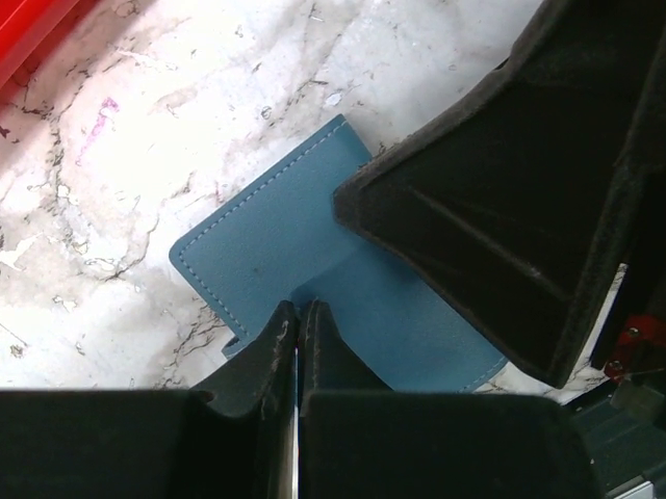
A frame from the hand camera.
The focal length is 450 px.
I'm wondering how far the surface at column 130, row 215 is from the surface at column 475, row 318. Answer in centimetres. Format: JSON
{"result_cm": 12.5}
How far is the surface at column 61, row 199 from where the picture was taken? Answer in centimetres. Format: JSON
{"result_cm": 16.1}
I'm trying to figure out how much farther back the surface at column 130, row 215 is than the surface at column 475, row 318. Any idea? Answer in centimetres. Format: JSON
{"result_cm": 6.0}
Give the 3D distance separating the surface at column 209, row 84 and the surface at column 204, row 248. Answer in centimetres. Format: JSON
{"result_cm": 5.6}
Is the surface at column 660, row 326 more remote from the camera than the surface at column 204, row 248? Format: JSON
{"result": false}
